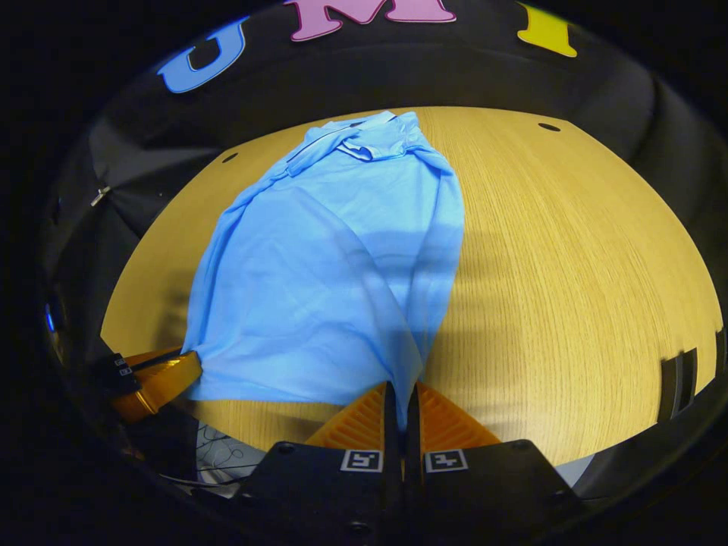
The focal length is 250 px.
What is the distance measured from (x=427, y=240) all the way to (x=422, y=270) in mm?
34

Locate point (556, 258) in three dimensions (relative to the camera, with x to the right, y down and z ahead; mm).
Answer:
(157, -15, 155)

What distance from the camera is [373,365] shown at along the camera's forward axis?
0.472 feet

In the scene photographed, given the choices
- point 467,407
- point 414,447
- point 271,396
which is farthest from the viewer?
point 271,396

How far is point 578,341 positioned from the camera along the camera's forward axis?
0.112 metres

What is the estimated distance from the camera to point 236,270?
0.222m

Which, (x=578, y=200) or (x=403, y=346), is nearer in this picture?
(x=403, y=346)

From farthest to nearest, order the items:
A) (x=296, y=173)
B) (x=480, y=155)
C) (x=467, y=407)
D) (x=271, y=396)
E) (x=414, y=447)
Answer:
1. (x=296, y=173)
2. (x=480, y=155)
3. (x=271, y=396)
4. (x=467, y=407)
5. (x=414, y=447)

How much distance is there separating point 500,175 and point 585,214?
0.114 metres

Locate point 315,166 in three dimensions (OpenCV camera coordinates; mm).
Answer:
(-75, -175, 320)

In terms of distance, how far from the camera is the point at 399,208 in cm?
22.4

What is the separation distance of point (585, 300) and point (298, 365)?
0.221 meters

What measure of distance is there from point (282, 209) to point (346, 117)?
1.458 ft

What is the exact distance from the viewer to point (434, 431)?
8.0cm

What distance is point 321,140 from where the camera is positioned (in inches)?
12.46

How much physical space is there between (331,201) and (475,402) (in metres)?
0.246

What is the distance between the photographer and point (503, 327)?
0.452 feet

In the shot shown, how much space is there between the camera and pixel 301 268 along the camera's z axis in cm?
20.2

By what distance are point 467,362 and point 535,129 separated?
20.68 inches

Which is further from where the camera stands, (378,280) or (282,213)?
(282,213)

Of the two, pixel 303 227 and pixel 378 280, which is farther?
pixel 303 227

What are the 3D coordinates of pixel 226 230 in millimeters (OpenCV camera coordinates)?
(-170, -58, 260)

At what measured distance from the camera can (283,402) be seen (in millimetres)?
142
